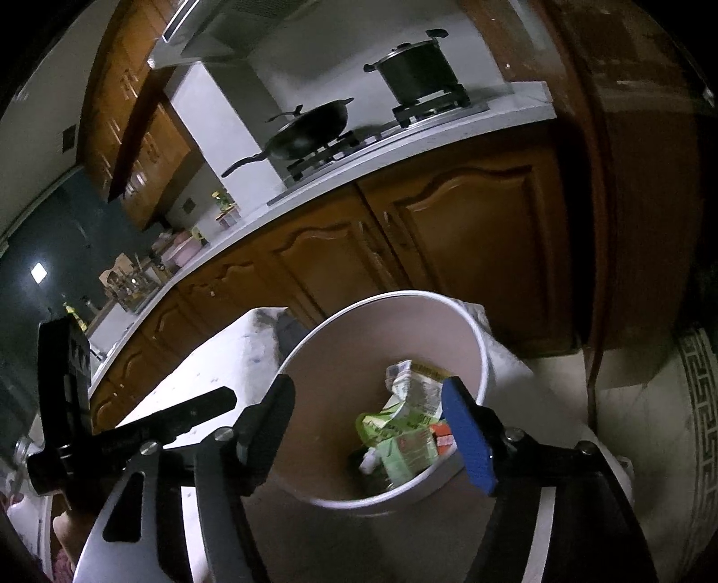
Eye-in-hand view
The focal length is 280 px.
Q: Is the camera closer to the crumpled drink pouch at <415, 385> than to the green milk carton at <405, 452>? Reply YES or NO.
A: NO
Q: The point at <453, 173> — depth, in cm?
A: 48.8 cm
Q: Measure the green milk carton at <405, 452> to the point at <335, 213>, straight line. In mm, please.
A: 578 mm
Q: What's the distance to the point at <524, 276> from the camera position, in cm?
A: 58.7 cm
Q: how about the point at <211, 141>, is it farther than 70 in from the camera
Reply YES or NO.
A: NO
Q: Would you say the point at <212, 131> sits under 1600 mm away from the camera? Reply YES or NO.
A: YES
